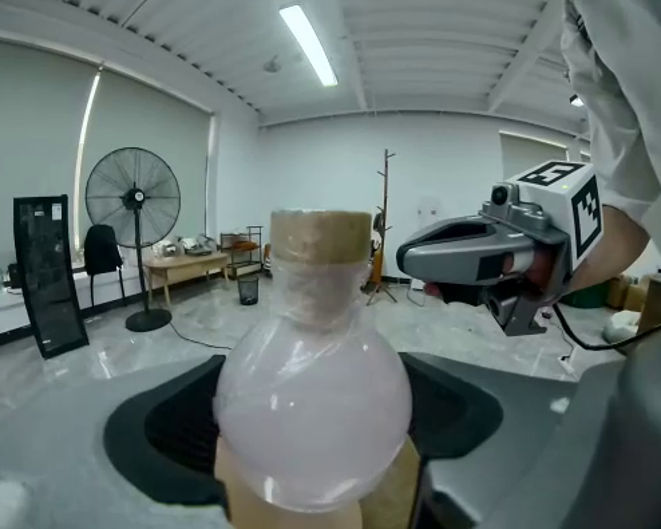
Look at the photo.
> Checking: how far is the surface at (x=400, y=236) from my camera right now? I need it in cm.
Approximately 294.9 cm.
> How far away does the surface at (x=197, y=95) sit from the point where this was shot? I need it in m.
Approximately 1.861 m.
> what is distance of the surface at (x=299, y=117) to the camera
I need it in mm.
Approximately 2919 mm.
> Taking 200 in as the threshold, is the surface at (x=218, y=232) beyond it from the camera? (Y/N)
N.
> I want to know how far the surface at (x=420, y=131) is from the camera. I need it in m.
Approximately 2.624 m.
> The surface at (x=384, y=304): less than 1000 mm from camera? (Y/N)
N.
